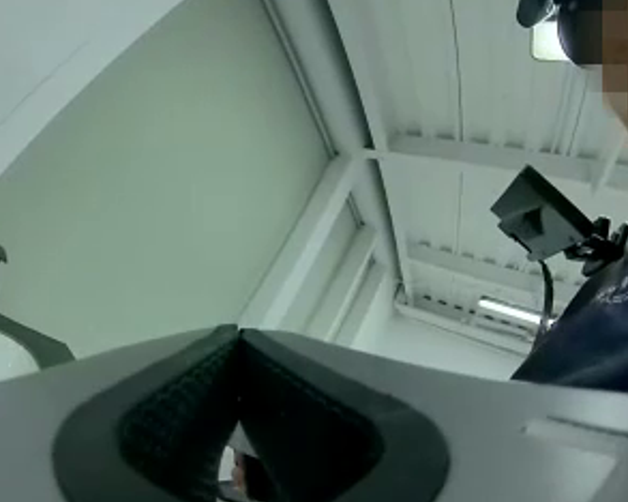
Let me know the depth of the point at <404, 95>.
A. 1.6 feet
B. 6.6 feet
C. 3.3 feet
D. 13.4 feet

B

How far back from the lens is the point at <91, 127>?
A. 1.5 feet
B. 2.8 feet

B

Using depth, how far is the point at <517, 155> from the point at <511, 370>?
A. 7.5 feet
B. 10.7 feet

B

Need to know the nearer one: the point at <517, 155> or the point at <511, 370>.
A. the point at <517, 155>
B. the point at <511, 370>

A

Can you estimate how far the point at <217, 114> is from the point at <91, 127>?
A. 1.2 feet
B. 0.7 feet
C. 2.0 feet

C

Of the point at <249, 239> and the point at <386, 254>, which has the smaller depth?
A. the point at <386, 254>
B. the point at <249, 239>

B

How far into the scene is the point at <217, 114>, counting from the camera?
A. 14.6 feet
B. 9.7 feet
C. 4.4 feet
D. 6.5 feet

C

Any idea how far the point at <404, 95> is from the point at <386, 254>?
A. 11.3 feet
B. 6.8 feet

B

